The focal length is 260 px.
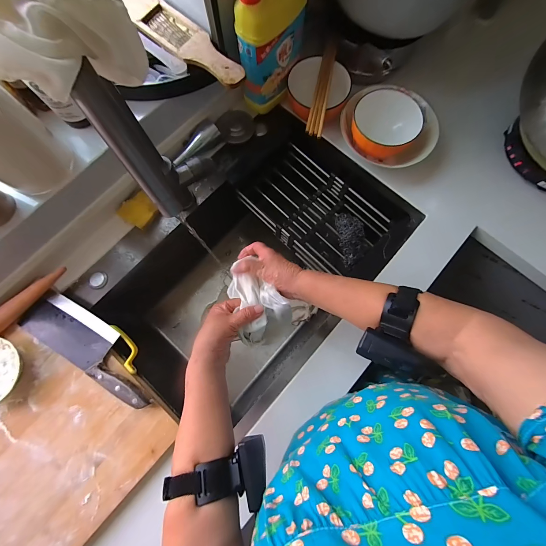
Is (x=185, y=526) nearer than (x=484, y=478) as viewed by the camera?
No

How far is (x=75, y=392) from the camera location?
1.506 ft

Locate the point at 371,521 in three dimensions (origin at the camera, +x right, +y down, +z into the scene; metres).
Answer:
(0.069, 0.174, 0.179)

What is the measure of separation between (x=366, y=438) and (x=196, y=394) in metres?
0.207

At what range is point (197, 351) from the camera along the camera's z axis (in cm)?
35.0

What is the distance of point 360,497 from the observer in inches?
7.79

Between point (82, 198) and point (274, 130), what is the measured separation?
17.59 inches

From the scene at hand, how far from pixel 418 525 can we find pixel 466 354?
0.171 metres

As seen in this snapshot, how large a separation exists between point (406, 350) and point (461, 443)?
118mm

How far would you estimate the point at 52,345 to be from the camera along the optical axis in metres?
0.475

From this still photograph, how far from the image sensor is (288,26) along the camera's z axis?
17.93 inches

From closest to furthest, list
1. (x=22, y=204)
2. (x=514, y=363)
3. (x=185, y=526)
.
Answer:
(x=514, y=363) < (x=185, y=526) < (x=22, y=204)

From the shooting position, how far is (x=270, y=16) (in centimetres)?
42.6

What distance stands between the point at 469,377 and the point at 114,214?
649 millimetres

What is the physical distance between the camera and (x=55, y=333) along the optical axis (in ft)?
1.567

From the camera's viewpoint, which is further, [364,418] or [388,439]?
[364,418]

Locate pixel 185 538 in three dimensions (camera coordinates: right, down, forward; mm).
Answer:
(-86, 261, 253)

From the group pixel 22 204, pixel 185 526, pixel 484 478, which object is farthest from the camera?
pixel 22 204

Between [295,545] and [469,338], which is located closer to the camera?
[295,545]

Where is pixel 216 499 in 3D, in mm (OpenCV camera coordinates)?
(-60, 244, 277)

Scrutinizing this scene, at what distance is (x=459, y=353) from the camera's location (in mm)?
278

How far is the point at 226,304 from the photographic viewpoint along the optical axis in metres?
0.399

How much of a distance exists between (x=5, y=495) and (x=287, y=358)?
540 mm
